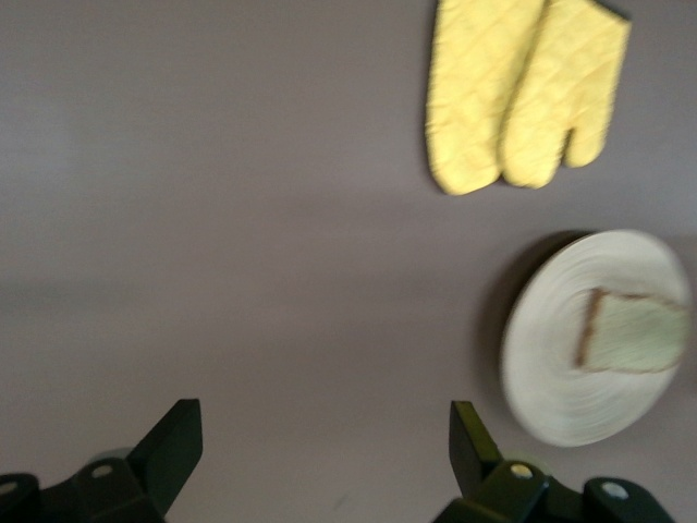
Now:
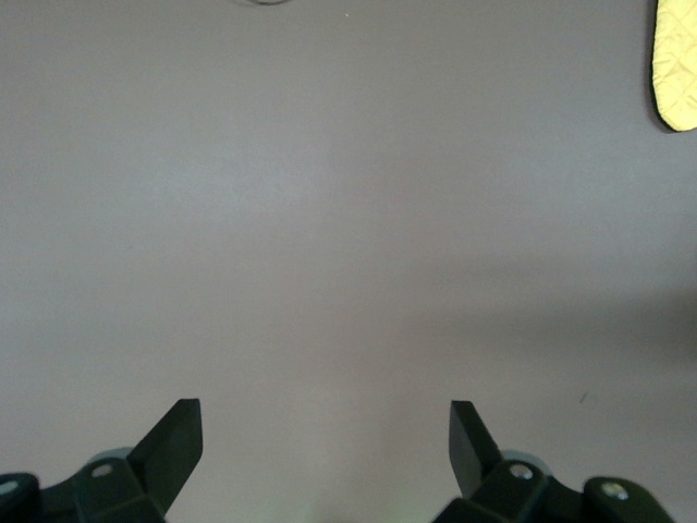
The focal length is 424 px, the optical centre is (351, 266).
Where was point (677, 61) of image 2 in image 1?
[454, 109]
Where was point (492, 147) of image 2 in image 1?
[220, 192]
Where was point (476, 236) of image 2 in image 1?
[196, 318]
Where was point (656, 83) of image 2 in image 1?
[430, 132]
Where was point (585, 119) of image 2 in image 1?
[348, 165]
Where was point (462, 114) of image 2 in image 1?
[172, 139]
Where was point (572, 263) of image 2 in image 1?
[327, 349]
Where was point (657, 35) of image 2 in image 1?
[433, 71]
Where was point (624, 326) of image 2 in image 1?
[386, 419]
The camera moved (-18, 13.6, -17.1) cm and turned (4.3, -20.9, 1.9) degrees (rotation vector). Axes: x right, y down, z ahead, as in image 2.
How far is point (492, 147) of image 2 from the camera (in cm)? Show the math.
In image 1: (220, 192)
Lens distortion: small
With the camera's turn undone = (220, 192) rotated by (-4.3, 20.9, -1.9) degrees = (377, 229)
Disparity in x = 377 − 492 = -115 px
Pixels from centre = 377 − 351 = 26 px
Depth = (focal length × move right − pixels from centre × move ahead) / disparity = (424 × (-18) − 26 × (-17.1)) / (-115) = (-7632 − (-444.6)) / (-115) = -7187.4 / (-115) = 62.5 cm
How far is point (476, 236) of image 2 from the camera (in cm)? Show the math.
In image 1: (196, 318)
Lens distortion: small
With the camera's turn undone = (196, 318) rotated by (-4.3, 20.9, -1.9) degrees = (358, 349)
Disparity in x = 358 − 476 = -118 px
Pixels from centre = 358 − 351 = 7 px
Depth = (focal length × move right − pixels from centre × move ahead) / disparity = (424 × (-18) − 7 × (-17.1)) / (-118) = (-7632 − (-119.7)) / (-118) = -7512.3 / (-118) = 63.7 cm
